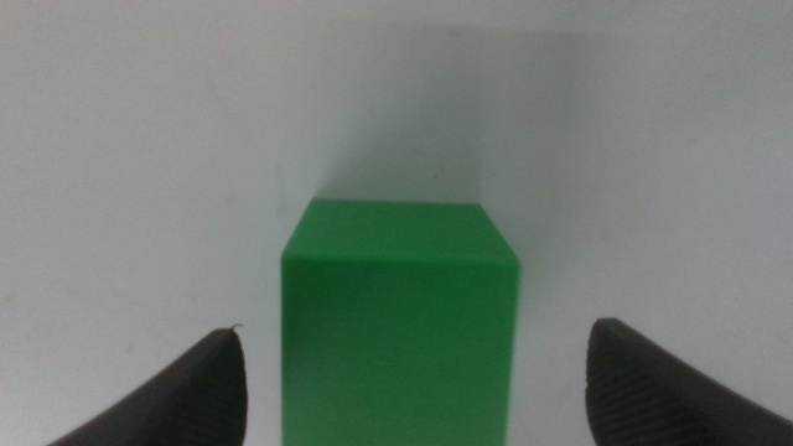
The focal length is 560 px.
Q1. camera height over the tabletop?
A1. 164 mm

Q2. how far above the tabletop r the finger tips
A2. 55 mm

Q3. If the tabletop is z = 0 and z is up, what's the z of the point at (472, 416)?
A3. 49 mm

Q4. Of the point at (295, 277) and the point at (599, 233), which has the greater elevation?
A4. the point at (295, 277)

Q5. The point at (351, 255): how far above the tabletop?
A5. 49 mm

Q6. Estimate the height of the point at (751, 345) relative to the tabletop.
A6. 0 mm

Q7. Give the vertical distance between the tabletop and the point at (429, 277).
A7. 49 mm

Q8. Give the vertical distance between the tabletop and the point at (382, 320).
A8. 50 mm

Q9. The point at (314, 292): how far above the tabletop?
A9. 51 mm

